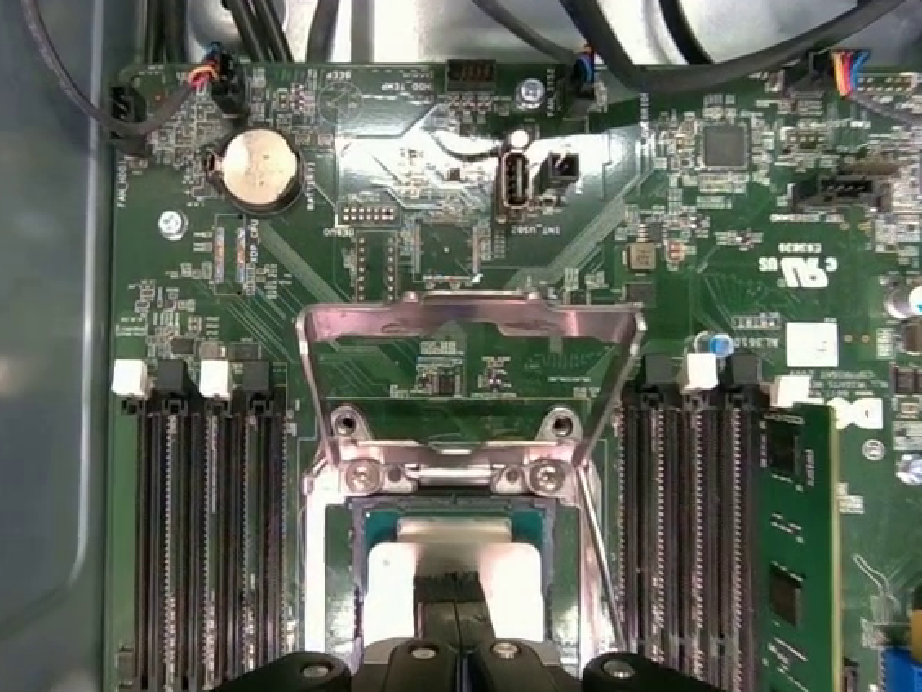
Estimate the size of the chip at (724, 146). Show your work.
Real size ≈ 1.2 cm
Endpoints: (724, 124), (724, 168)
Size in the image = 168 − 124 = 44 px
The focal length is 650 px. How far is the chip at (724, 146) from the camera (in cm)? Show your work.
Depth = focal length × real size ÷ size in the image = 650 × 1.2 ÷ 44 = 17.7 cm
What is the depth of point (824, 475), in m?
0.14
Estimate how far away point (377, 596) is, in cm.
15.8
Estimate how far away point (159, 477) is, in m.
0.16
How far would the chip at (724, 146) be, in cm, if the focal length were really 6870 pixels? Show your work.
Depth = focal length × real size ÷ size in the image = 6870 × 1.2 ÷ 44 = 187.4 cm
